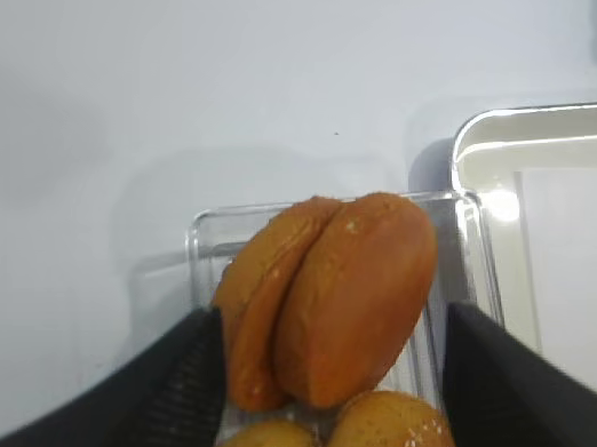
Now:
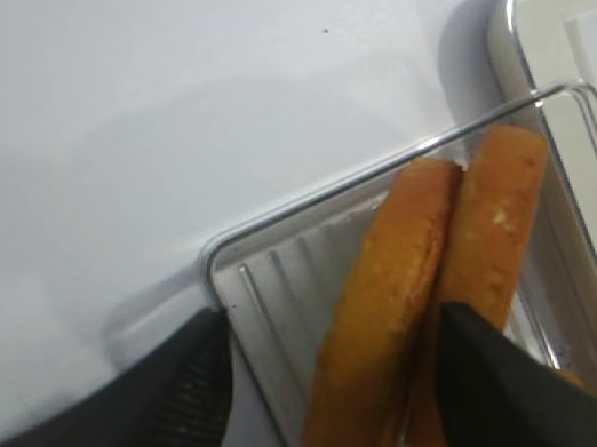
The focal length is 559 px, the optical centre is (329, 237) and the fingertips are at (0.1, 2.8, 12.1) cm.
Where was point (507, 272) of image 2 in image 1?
[341, 254]
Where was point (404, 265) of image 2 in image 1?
[286, 232]
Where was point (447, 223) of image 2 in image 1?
[324, 225]
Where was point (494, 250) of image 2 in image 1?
[339, 241]
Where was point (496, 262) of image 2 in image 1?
[337, 248]
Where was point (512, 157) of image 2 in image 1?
[377, 201]
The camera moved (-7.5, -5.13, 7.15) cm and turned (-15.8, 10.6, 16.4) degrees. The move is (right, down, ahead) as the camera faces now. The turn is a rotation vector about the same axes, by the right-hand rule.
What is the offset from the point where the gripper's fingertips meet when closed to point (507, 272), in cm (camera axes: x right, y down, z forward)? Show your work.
Match in image 1: (341, 254)
Lens distortion: small
Corrected for the turn = (341, 254) rotated by (15.8, -10.6, -16.4) degrees = (218, 109)
Parallax in x = 218 - 507 = -289 px
Pixels from centre = 218 - 329 = -111 px
Depth = (focal length * move right - pixels from centre * move ahead) / parallax = (559 * (-7.5) - (-111) * 7.15) / (-289) = (-4192.5 - (-793.65)) / (-289) = -3398.85 / (-289) = 11.8 cm
Right of the camera = (x - centre x) * depth / focal length = (507 - 329) * 11.8 / 559 = 3.8 cm
Down from the camera = (y - centre y) * depth / focal length = (272 - 237) * 11.8 / 559 = 0.7 cm
Offset = (right, down, depth) - fingertips = (3.8, 0.7, 11.8) - (0.1, 2.8, 12.1) = (3.7, -2.1, -0.3) cm
Would the fingertips close on that exact spot? no
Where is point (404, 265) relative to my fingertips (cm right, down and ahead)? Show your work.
Match in image 1: (286, 232)
Lens distortion: small
Corrected for the turn = (286, 232) rotated by (15.8, -10.6, -16.4) degrees = (153, 102)
Parallax in x = 153 - 404 = -251 px
Pixels from centre = 153 - 329 = -176 px
Depth = (focal length * move right - pixels from centre * move ahead) / parallax = (559 * (-7.5) - (-176) * 7.15) / (-251) = (-4192.5 - (-1258.4)) / (-251) = -2934.1 / (-251) = 11.7 cm
Right of the camera = (x - centre x) * depth / focal length = (404 - 329) * 11.7 / 559 = 1.6 cm
Down from the camera = (y - centre y) * depth / focal length = (265 - 237) * 11.7 / 559 = 0.6 cm
Offset = (right, down, depth) - fingertips = (1.6, 0.6, 11.7) - (0.1, 2.8, 12.1) = (1.5, -2.2, -0.4) cm
Would the fingertips close on that exact spot? no
